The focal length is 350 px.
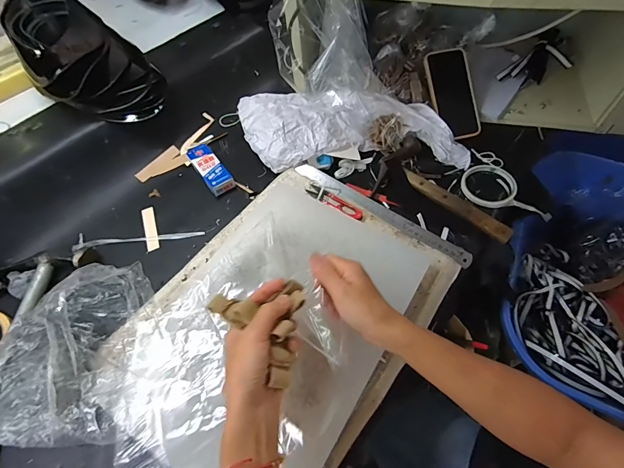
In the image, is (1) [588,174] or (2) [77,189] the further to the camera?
(1) [588,174]

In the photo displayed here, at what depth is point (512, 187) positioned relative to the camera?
0.563 m

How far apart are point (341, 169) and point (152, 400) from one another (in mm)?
428

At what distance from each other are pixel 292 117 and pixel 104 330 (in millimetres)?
413

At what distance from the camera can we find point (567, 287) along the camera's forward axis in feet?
2.121

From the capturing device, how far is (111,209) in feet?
1.975

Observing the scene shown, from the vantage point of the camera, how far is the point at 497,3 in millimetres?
482

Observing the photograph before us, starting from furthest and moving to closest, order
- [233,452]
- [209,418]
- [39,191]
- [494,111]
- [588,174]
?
[588,174]
[494,111]
[39,191]
[209,418]
[233,452]

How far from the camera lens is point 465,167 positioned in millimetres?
594

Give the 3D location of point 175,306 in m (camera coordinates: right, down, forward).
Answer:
(-0.170, 0.091, 0.452)

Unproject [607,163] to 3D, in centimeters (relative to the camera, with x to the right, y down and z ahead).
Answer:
(62.7, -15.0, 70.3)

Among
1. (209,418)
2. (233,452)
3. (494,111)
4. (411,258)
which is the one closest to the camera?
(233,452)

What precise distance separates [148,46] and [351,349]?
72.0 centimetres

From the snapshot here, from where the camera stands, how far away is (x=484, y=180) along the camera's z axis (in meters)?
0.585

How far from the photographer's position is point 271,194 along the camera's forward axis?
0.562 metres

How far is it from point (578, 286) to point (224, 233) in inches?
26.00

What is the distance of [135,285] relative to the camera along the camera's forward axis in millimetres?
422

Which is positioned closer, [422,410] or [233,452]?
[233,452]

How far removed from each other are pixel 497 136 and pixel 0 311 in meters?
0.830

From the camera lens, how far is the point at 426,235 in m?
0.526

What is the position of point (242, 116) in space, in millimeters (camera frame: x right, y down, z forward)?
(-124, -215, 648)

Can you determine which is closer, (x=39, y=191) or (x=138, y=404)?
(x=138, y=404)

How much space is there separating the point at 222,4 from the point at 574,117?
77.9 centimetres
